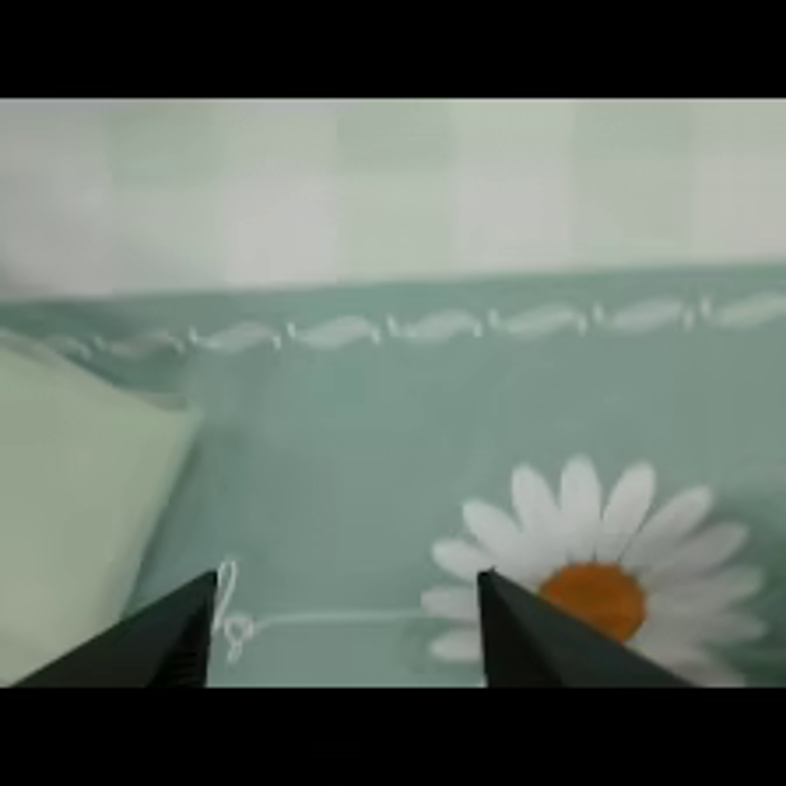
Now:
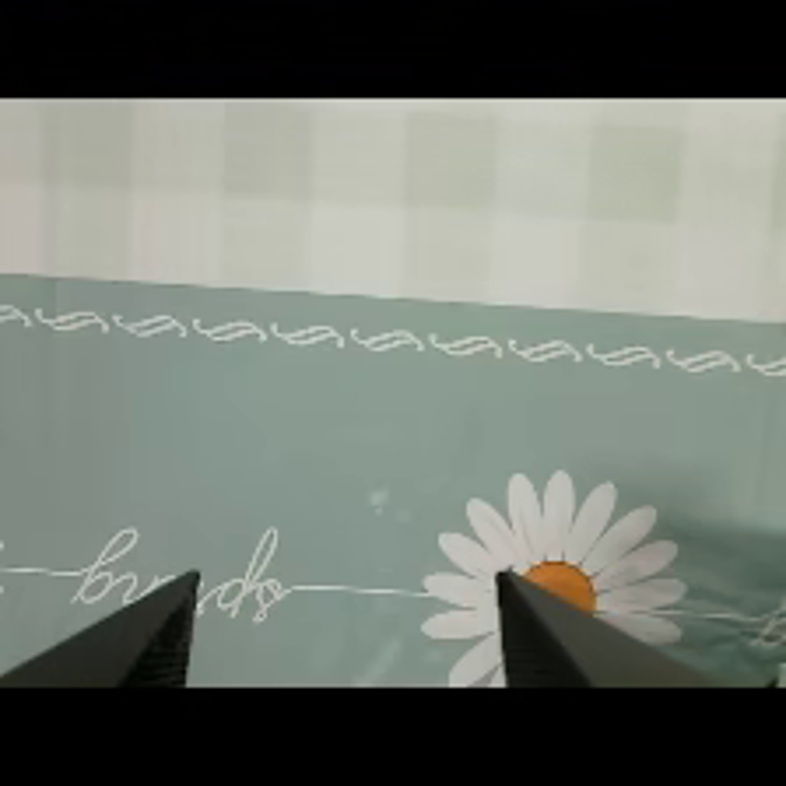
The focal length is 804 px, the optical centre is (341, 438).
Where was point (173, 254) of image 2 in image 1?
[58, 249]
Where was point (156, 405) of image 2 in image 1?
[72, 435]
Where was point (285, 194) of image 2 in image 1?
[182, 152]
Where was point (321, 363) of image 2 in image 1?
[260, 361]
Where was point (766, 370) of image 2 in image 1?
out of view
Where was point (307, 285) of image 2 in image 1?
[228, 266]
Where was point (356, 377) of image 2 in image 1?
[306, 373]
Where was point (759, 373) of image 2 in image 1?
out of view
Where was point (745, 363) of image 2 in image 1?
out of view
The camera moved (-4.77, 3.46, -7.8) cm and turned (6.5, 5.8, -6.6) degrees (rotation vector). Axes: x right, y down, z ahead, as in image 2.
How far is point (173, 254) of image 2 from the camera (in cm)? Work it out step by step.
Match in image 1: (58, 249)
Lens distortion: small
Corrected for the turn = (58, 249) rotated by (-6.5, -5.8, 6.6) degrees = (-10, 301)
Parallax in x = -10 - 173 = -183 px
Pixels from centre = -10 - 341 = -351 px
Depth = (focal length × move right - pixels from centre × move ahead) / parallax = (804 × (-4.77) - (-351) × (-7.8)) / (-183) = (-3835.08 - 2737.8) / (-183) = -6572.88 / (-183) = 35.9 cm
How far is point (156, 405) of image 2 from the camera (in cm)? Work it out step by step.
Match in image 1: (72, 435)
Lens distortion: small
Corrected for the turn = (72, 435) rotated by (-6.5, -5.8, 6.6) degrees = (-26, 491)
Parallax in x = -26 - 156 = -182 px
Pixels from centre = -26 - 341 = -367 px
Depth = (focal length × move right - pixels from centre × move ahead) / parallax = (804 × (-4.77) - (-367) × (-7.8)) / (-182) = (-3835.08 - 2862.6) / (-182) = -6697.68 / (-182) = 36.8 cm
